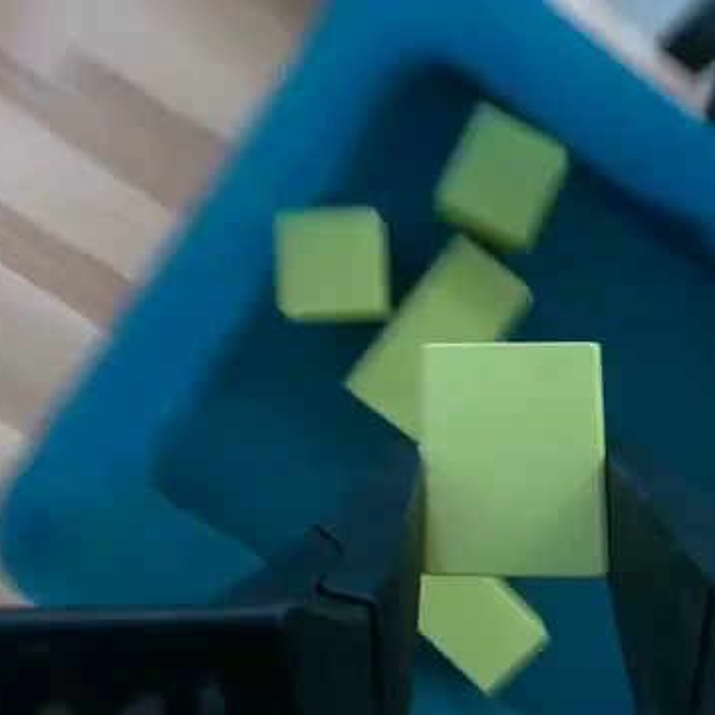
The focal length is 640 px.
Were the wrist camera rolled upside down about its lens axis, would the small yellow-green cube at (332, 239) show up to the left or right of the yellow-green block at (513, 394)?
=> right
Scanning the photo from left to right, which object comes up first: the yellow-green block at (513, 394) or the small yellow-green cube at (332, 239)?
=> the small yellow-green cube
